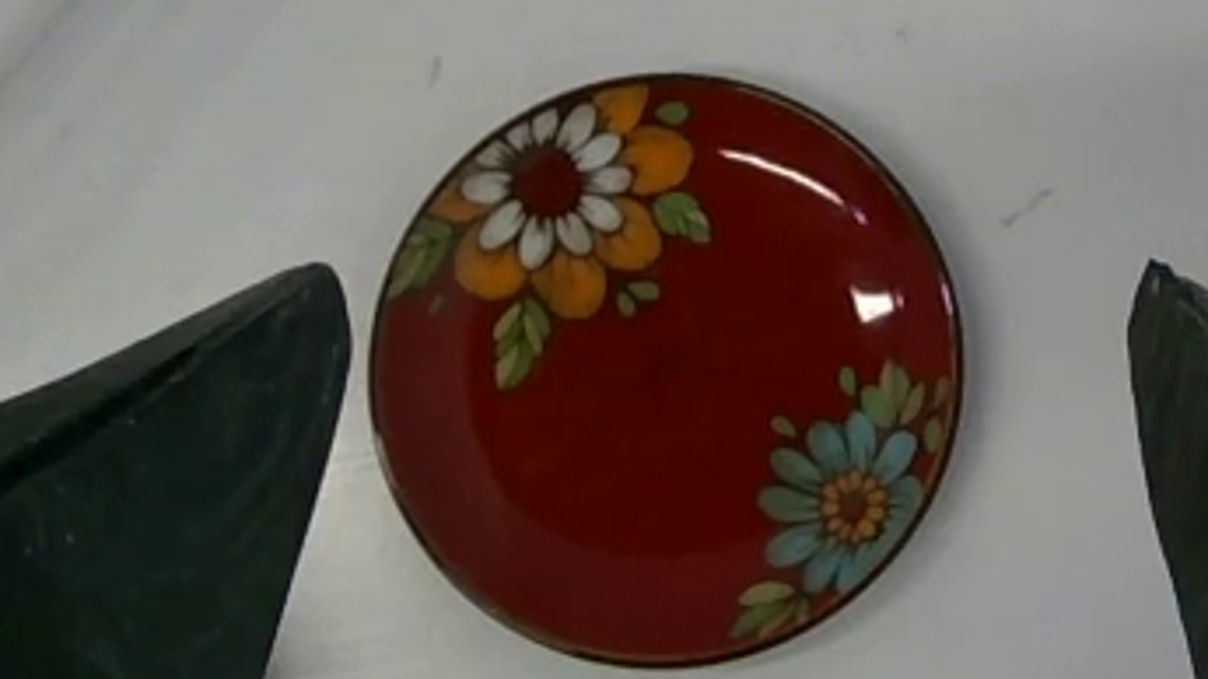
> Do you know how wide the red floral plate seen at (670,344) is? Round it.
16 cm
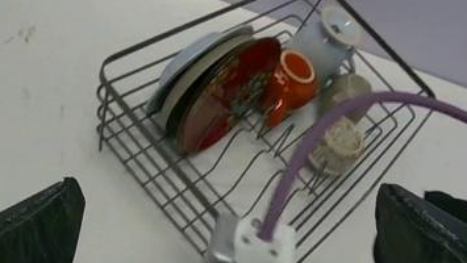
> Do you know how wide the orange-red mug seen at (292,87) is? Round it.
6 cm
